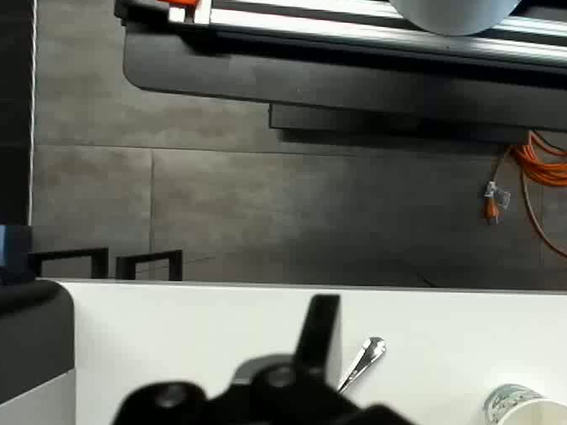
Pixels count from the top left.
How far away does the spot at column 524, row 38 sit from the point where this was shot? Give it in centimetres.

I'd estimate 44.8 cm.

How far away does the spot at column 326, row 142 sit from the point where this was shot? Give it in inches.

The camera is 54.4 in from the spot at column 326, row 142.

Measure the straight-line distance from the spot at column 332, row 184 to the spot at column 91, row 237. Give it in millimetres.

roughly 531 mm

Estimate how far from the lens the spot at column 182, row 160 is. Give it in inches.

Roughly 55.6 in from the viewpoint.

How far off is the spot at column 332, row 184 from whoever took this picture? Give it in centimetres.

The depth is 137.6 cm.

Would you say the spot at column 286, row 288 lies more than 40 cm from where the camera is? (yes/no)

yes

